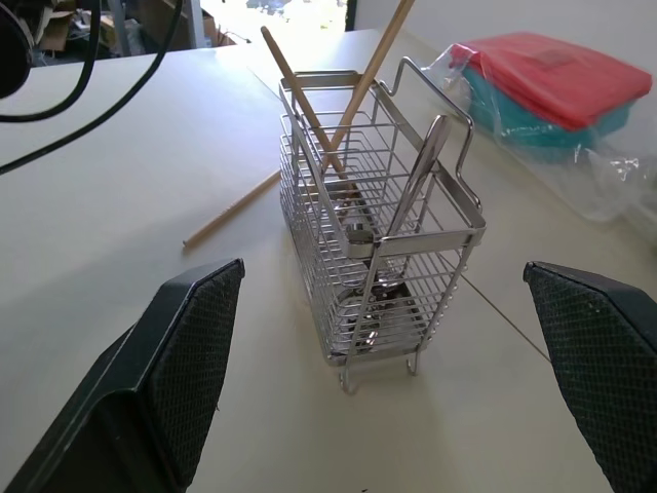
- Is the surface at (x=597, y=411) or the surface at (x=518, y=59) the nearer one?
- The surface at (x=597, y=411).
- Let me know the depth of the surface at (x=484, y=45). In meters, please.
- Roughly 0.615 m.
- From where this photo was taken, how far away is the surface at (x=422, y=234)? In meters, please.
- Roughly 0.206 m.
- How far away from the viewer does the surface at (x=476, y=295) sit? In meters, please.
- Roughly 0.362 m.
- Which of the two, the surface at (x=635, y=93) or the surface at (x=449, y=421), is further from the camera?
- The surface at (x=635, y=93).
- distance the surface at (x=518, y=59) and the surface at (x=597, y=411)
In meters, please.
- Roughly 0.643 m.
